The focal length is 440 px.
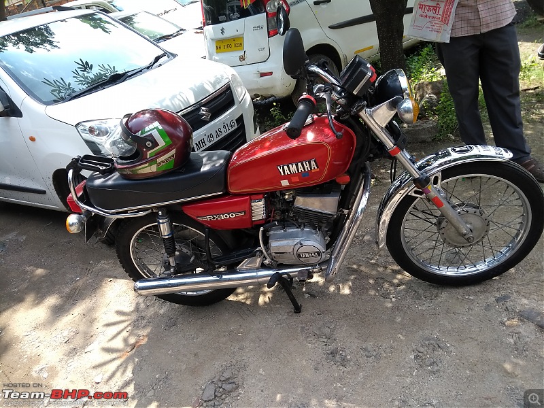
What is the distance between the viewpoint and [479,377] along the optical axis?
2.17 metres

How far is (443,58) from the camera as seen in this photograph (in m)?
3.23

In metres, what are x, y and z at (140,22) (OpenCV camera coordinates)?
(-2.23, -3.08, 7.49)

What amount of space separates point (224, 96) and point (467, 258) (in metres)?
2.47

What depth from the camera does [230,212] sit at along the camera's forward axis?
2.49 metres

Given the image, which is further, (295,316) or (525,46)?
(525,46)

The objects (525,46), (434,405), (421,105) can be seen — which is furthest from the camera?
(525,46)

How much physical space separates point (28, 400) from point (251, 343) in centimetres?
135

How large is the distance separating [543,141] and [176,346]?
3508mm

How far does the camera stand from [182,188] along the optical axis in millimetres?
2436

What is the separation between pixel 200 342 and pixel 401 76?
1941 millimetres

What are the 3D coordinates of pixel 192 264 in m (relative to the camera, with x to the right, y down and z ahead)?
(-0.49, 0.38, 2.75)

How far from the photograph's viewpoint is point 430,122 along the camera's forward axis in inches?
172

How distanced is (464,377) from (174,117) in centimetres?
209

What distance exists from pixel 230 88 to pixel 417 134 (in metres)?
1.87

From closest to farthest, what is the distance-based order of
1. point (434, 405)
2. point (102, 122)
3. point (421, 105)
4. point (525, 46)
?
point (434, 405) < point (102, 122) < point (421, 105) < point (525, 46)

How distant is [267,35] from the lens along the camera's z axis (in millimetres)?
5215

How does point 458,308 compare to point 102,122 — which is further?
point 102,122

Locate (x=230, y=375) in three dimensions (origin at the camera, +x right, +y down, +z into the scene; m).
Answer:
(-0.24, 0.97, 2.49)

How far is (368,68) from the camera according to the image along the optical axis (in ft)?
6.95

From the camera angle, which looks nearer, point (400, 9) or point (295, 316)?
point (295, 316)

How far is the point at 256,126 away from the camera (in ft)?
14.5

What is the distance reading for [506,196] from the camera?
8.69 ft
